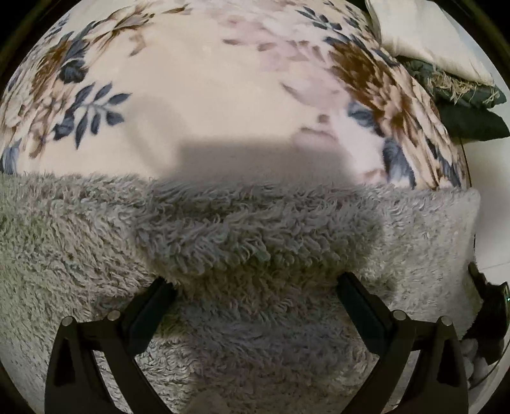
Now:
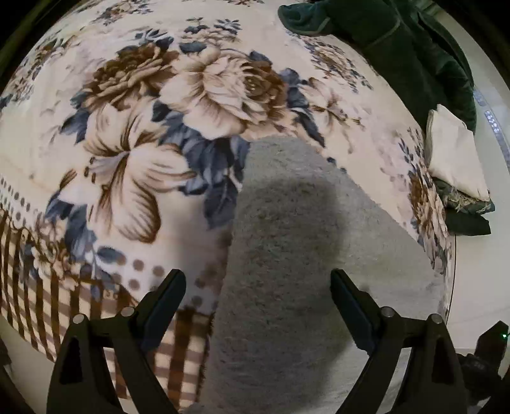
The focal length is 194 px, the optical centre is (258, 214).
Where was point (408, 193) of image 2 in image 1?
[331, 66]
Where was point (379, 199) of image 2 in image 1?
[207, 88]
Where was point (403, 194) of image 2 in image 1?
[309, 66]
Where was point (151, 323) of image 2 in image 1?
on the gripper
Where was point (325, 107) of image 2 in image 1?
[112, 28]
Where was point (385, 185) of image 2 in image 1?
[236, 60]
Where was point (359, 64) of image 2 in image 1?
out of view
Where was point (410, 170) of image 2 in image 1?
[333, 37]
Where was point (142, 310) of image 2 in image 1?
on the gripper
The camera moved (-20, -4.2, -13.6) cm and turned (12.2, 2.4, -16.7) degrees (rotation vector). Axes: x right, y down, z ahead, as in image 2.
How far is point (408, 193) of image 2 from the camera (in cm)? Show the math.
Match in image 1: (331, 66)
Lens distortion: too large to triangulate
Depth by eye ≈ 29.4 cm
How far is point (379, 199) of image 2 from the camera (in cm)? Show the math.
Match in image 1: (207, 88)
Lens distortion: too large to triangulate
Depth by eye ≈ 25.3 cm
